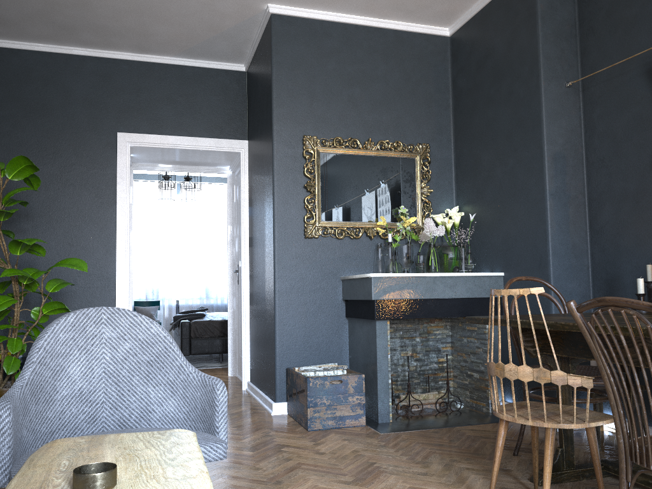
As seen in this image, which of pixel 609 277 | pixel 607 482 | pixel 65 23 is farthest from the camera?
pixel 65 23

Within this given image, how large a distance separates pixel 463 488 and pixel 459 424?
1.19m

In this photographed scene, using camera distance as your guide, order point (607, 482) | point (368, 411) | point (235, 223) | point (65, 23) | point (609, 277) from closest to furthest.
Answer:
point (607, 482), point (609, 277), point (368, 411), point (65, 23), point (235, 223)

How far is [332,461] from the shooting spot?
2.84 m

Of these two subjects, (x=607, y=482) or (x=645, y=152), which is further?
(x=645, y=152)

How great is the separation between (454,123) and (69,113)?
3249 mm

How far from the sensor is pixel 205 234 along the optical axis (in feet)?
31.3

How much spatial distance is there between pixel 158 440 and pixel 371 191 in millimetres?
3370

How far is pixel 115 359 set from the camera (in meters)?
1.90

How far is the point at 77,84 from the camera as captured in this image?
4.86m

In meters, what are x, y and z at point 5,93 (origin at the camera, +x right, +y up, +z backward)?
(-2.66, 1.33, -4.69)

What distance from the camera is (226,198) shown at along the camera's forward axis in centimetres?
970

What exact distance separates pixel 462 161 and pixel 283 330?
193 cm

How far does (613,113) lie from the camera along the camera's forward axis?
134 inches

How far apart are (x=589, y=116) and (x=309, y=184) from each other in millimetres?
1922

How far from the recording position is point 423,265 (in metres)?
4.19

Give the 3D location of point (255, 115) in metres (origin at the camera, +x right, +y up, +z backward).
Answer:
(-0.61, 1.19, -4.88)

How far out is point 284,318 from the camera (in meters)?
4.08

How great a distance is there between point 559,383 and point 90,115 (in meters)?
4.39

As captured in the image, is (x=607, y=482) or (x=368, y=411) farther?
(x=368, y=411)

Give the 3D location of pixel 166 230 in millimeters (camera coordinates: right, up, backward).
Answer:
(-2661, 390, -9421)

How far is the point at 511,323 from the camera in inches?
90.2
